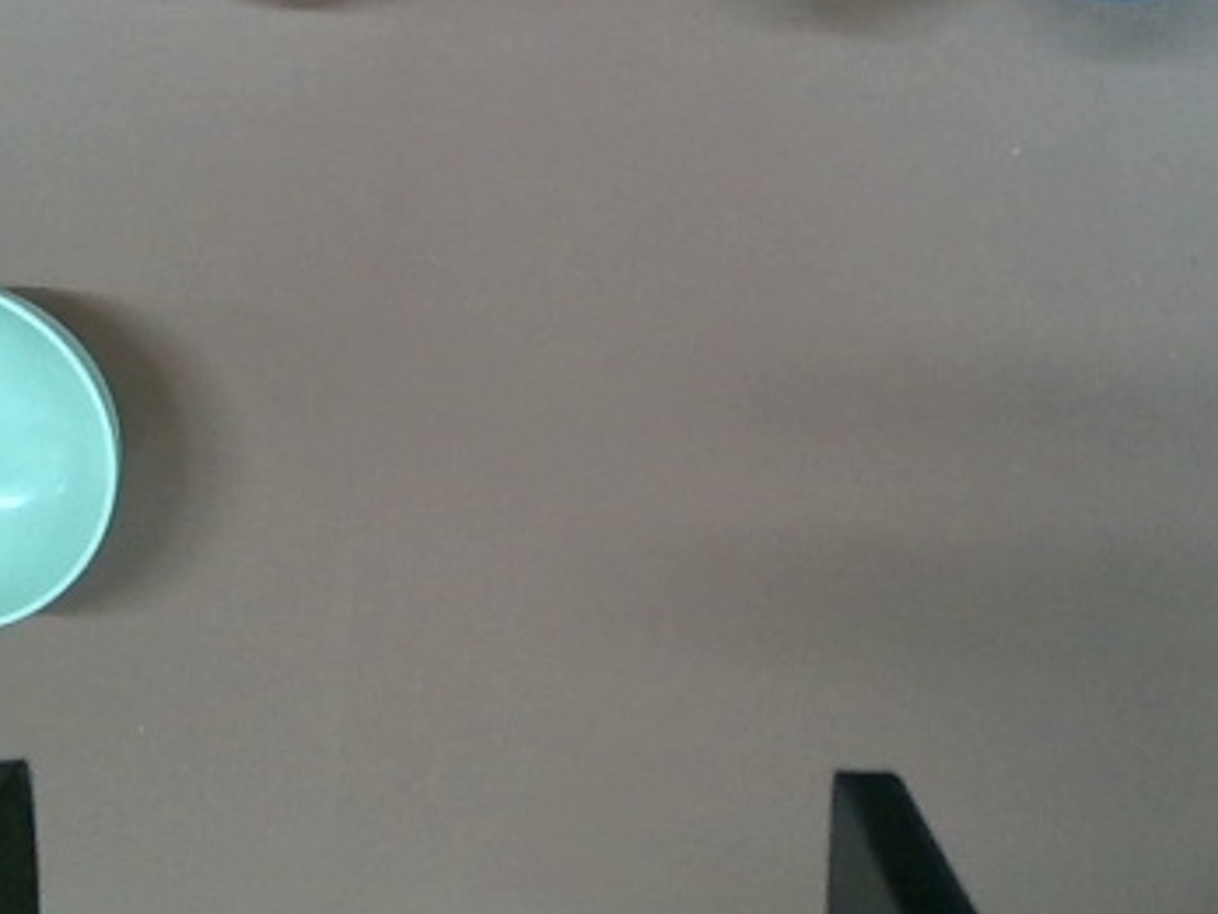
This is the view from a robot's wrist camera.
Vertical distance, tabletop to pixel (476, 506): 0.000 m
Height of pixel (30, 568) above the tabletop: 0.027 m
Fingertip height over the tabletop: 0.368 m
